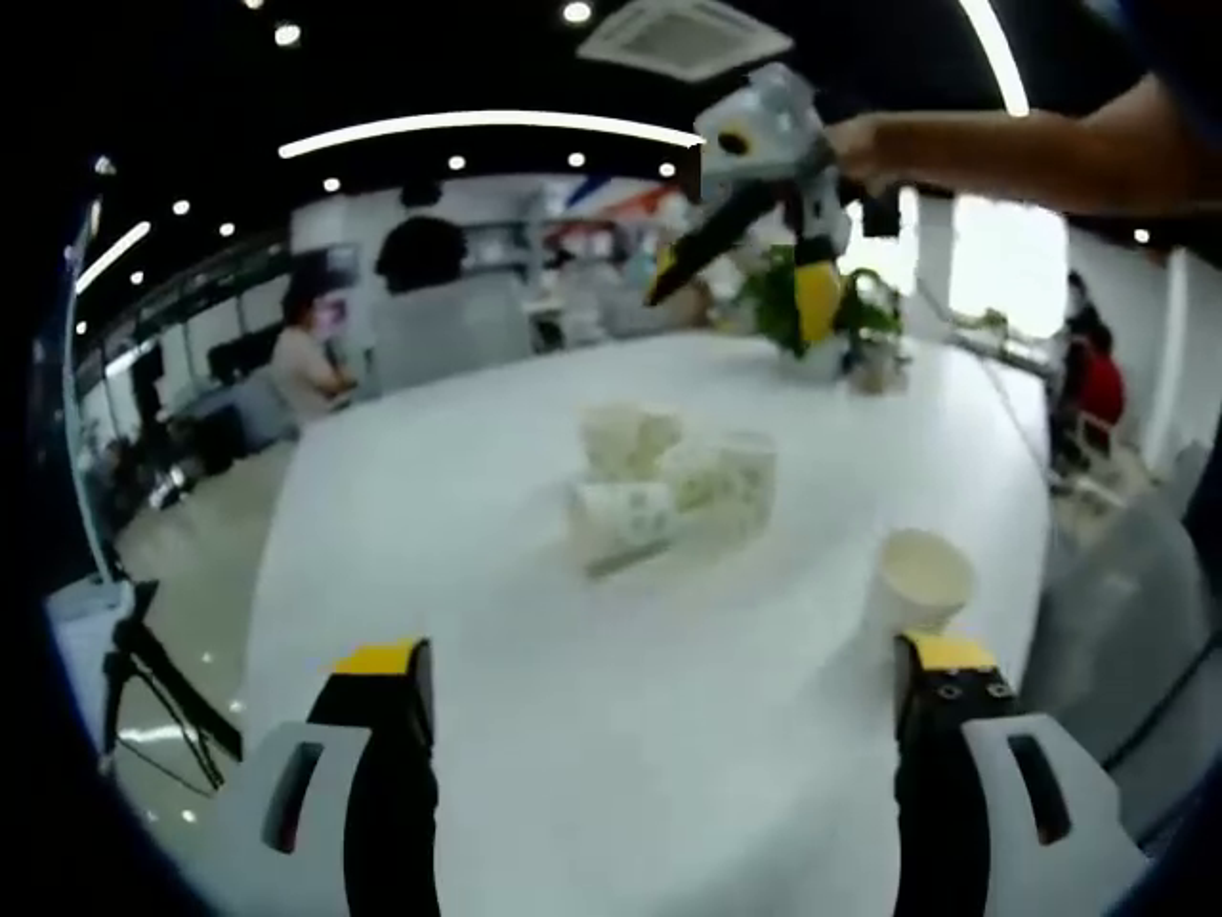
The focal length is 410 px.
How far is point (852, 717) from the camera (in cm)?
20.4
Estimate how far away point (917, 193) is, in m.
3.593
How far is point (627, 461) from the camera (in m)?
0.445
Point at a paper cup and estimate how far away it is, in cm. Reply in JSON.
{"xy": [617, 520], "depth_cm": 32.8}
